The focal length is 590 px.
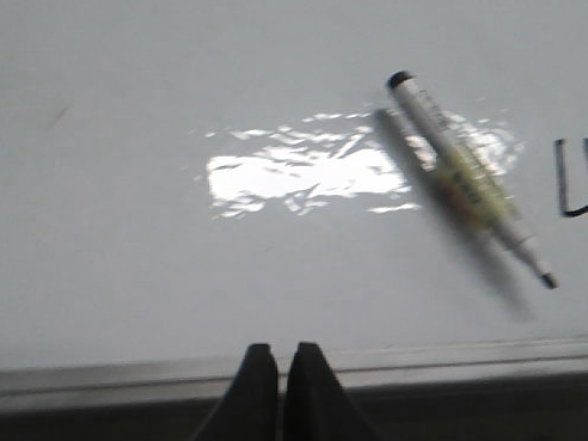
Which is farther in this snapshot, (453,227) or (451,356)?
(453,227)

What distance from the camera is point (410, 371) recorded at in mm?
272

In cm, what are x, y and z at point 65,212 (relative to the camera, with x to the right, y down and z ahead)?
(-10.8, -0.4, 27.7)

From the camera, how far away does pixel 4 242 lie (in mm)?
267

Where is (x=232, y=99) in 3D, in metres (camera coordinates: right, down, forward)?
(-0.033, -0.064, 0.313)

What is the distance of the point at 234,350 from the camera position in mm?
266

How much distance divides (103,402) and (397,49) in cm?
24.3

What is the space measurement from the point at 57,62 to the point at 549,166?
0.269 meters

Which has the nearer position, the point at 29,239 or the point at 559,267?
the point at 29,239

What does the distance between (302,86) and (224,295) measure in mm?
125

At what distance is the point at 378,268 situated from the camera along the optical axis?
0.291m

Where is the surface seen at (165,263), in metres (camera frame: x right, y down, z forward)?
(-0.060, 0.020, 0.276)

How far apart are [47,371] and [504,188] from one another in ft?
0.794

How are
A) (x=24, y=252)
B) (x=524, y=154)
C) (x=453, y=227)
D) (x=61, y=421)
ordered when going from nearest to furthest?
1. (x=61, y=421)
2. (x=24, y=252)
3. (x=453, y=227)
4. (x=524, y=154)

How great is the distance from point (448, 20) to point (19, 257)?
0.889 feet

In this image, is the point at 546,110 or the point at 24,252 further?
the point at 546,110

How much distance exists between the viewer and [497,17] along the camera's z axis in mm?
363

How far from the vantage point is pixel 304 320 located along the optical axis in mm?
276

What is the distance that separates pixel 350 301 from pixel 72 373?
5.04 inches

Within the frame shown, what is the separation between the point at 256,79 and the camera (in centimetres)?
32.0

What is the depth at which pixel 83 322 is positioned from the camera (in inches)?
10.25

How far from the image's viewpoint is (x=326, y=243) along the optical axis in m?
0.292

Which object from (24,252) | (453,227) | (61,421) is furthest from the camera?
(453,227)
